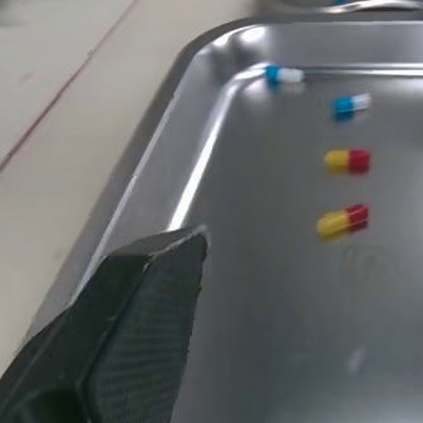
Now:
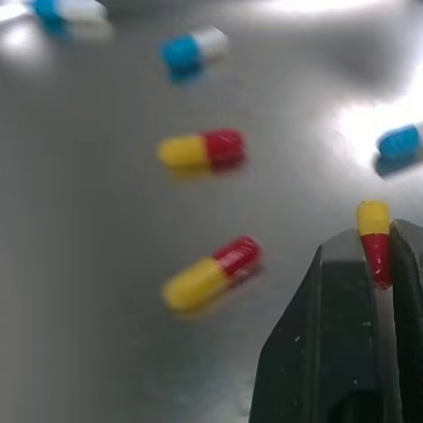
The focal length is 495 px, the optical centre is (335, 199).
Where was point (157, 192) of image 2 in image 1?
[320, 177]
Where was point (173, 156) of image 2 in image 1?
[331, 159]
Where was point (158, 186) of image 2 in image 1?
[321, 174]
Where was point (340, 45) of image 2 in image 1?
out of view
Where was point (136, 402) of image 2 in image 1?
[298, 269]
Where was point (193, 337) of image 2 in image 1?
[329, 246]
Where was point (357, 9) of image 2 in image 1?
out of view
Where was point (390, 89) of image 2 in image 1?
out of view
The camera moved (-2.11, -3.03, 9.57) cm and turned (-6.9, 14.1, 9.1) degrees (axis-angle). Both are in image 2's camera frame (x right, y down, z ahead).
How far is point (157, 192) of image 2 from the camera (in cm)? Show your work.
In image 1: (320, 177)
Lens distortion: small
Corrected for the turn = (320, 177) rotated by (6.9, -14.1, -9.1) degrees = (186, 127)
Parallax in y = 127 - 192 = -65 px
Pixels from centre = 127 - 199 = -72 px
Depth = (focal length * move down - pixels from centre * move ahead) / parallax = (495 * (-3.03) - (-72) * 9.57) / (-65) = (-1499.85 - (-689.04)) / (-65) = -810.81 / (-65) = 12.5 cm
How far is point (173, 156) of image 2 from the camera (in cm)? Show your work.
In image 1: (331, 159)
Lens distortion: small
Corrected for the turn = (331, 159) rotated by (6.9, -14.1, -9.1) degrees = (194, 107)
Parallax in y = 107 - 156 = -49 px
Pixels from centre = 107 - 199 = -92 px
Depth = (focal length * move down - pixels from centre * move ahead) / parallax = (495 * (-3.03) - (-92) * 9.57) / (-49) = (-1499.85 - (-880.44)) / (-49) = -619.41 / (-49) = 12.6 cm
